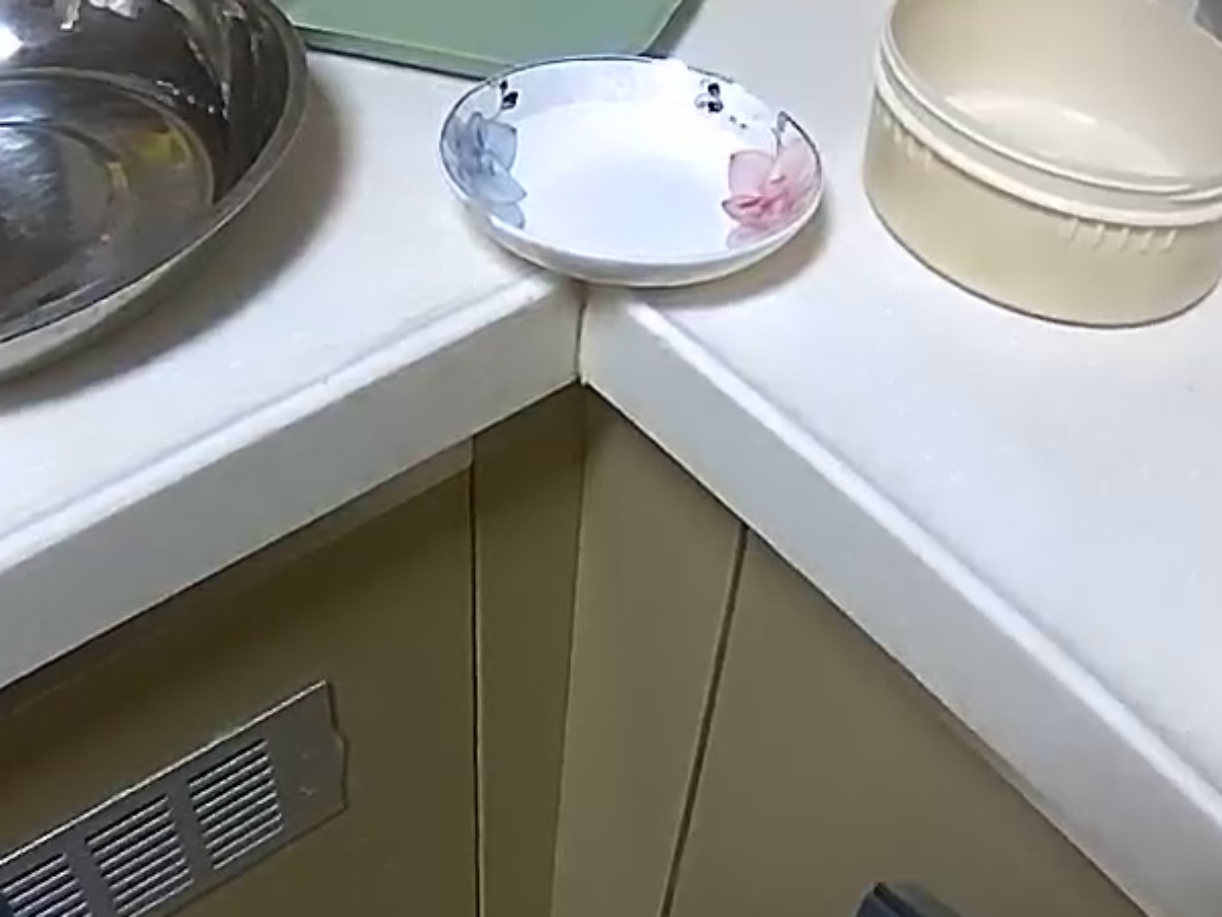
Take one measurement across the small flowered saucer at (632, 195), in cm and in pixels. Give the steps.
True size ≈ 10.1 cm
Edge pixels: (444, 173), (822, 173)
Size in pixels = 822 - 444 = 378 px
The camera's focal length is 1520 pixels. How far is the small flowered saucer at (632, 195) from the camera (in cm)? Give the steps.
Distance from the camera = focal length * true size / size in pixels = 1520 * 10.1 / 378 = 40.6 cm
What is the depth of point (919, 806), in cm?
39.8
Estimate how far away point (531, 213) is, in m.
0.399
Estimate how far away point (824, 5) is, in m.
0.485
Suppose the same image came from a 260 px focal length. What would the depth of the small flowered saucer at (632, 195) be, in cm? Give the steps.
Distance from the camera = focal length * true size / size in pixels = 260 * 10.1 / 378 = 6.9 cm
